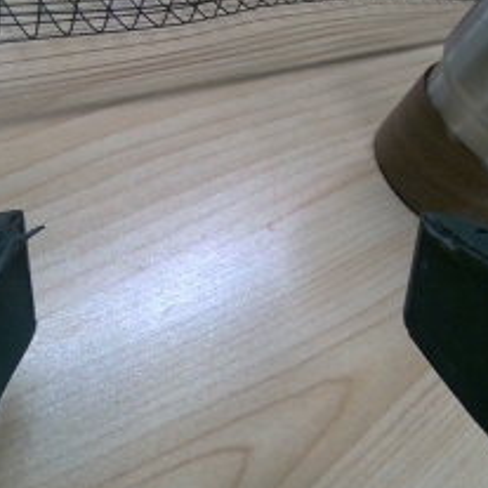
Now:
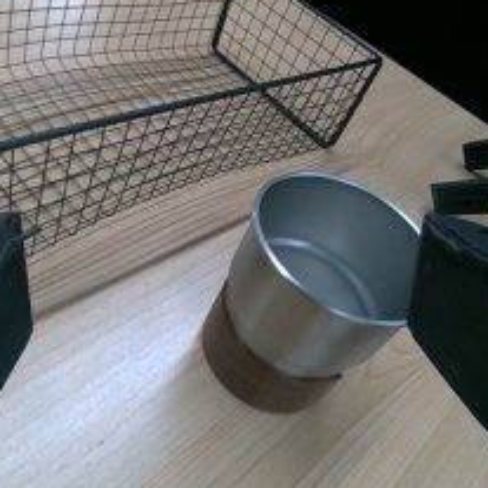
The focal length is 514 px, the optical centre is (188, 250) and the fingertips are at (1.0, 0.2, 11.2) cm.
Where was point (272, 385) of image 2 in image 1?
[478, 192]
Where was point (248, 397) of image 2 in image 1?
[437, 210]
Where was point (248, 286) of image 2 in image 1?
out of view
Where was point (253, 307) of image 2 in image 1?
out of view
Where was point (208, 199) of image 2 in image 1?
[372, 20]
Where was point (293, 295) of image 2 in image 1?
out of view
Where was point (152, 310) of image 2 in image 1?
[316, 110]
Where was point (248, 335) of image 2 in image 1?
[470, 119]
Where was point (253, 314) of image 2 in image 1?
out of view
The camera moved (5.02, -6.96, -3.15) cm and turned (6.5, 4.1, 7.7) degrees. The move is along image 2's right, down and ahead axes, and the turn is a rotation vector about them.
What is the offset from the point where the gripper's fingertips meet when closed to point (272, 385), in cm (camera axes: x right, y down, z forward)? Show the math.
Same point in image 1: (478, 192)
Lens distortion: small
With the camera's turn undone = (478, 192) rotated by (-6.5, -4.1, -7.7) degrees = (423, 217)
Parallax in y = 217 − 385 = -168 px
Pixels from centre = 217 − 250 = -33 px
Depth = (focal length × move down − pixels from centre × move ahead) / parallax = (514 × (-6.96) − (-33) × (-3.15)) / (-168) = (-3577.44 − 103.95) / (-168) = -3681.39 / (-168) = 21.9 cm
Right of the camera = (x − centre x) × depth / focal length = (272 − 188) × 21.9 / 514 = 3.6 cm
Down from the camera = (y − centre y) × depth / focal length = (385 − 250) × 21.9 / 514 = 5.8 cm
From the fingertips = (right, down, depth) − fingertips = (3.6, 5.8, 21.9) − (1.0, 0.2, 11.2) = (2.6, 5.6, 10.7) cm
Between the fingers? no
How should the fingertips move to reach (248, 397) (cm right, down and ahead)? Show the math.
Same point in image 1: (437, 210)
Lens distortion: small
With the camera's turn undone = (437, 210) rotated by (-6.5, -4.1, -7.7) degrees = (388, 239)
Parallax in y = 239 − 397 = -158 px
Pixels from centre = 239 − 250 = -11 px
Depth = (focal length × move down − pixels from centre × move ahead) / parallax = (514 × (-6.96) − (-11) × (-3.15)) / (-158) = (-3577.44 − 34.65) / (-158) = -3612.09 / (-158) = 22.9 cm
Right of the camera = (x − centre x) × depth / focal length = (248 − 188) × 22.9 / 514 = 2.7 cm
Down from the camera = (y − centre y) × depth / focal length = (397 − 250) × 22.9 / 514 = 6.5 cm
From the fingertips = (right, down, depth) − fingertips = (2.7, 6.5, 22.9) − (1.0, 0.2, 11.2) = (1.7, 6.3, 11.7) cm
Between the fingers? no
